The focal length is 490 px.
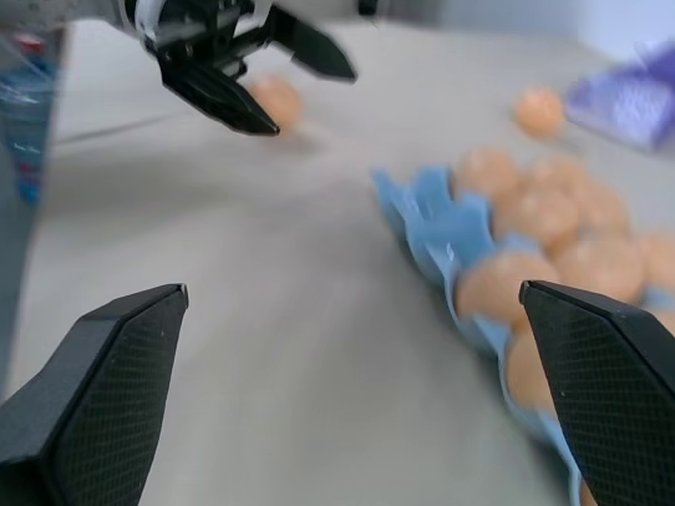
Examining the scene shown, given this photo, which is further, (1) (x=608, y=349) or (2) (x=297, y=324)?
(2) (x=297, y=324)

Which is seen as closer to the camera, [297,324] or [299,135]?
[297,324]

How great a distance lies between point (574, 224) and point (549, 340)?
7.50 inches

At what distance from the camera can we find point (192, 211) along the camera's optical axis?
0.295m

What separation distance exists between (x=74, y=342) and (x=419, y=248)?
0.711 feet

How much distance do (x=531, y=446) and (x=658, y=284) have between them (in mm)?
109

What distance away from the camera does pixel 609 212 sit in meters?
0.277

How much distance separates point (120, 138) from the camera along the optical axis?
35.0cm

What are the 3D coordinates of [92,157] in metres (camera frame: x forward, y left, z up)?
(0.325, 0.163, 0.064)

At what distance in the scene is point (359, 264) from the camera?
0.914ft

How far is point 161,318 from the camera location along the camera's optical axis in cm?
8.6

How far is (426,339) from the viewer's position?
24.0cm

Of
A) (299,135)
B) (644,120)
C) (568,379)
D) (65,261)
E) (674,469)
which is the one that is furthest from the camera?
(644,120)

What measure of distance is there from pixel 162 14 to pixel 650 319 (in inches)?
11.44

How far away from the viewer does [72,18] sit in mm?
290

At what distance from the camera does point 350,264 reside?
10.92 inches

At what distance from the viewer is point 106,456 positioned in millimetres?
64

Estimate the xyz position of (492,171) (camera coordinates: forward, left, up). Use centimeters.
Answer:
(30.3, -9.5, 5.0)

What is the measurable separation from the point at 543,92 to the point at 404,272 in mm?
311

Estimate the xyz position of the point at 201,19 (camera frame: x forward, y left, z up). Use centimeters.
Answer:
(28.6, 8.0, 13.6)

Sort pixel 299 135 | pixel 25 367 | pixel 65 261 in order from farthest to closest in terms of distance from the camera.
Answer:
pixel 299 135 > pixel 65 261 > pixel 25 367

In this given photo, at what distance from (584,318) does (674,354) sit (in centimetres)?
1.4
